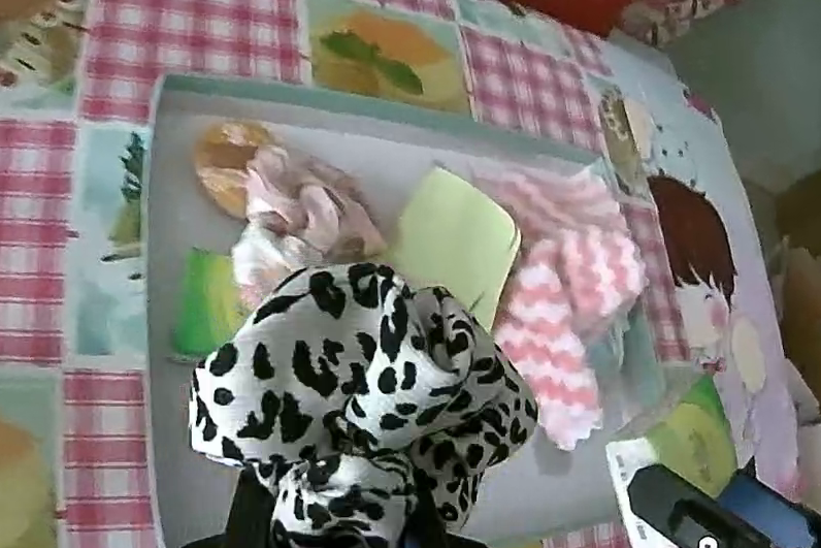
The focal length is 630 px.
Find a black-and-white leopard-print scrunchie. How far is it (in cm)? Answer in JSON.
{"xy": [360, 403], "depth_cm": 9.8}
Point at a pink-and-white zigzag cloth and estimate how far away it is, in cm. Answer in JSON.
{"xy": [565, 288], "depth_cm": 31.7}
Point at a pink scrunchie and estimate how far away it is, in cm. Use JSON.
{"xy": [301, 207], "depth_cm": 26.4}
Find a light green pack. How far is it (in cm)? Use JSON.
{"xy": [456, 238], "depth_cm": 30.1}
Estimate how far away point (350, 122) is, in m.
0.331
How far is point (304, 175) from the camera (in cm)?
27.9
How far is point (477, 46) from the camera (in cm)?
41.0
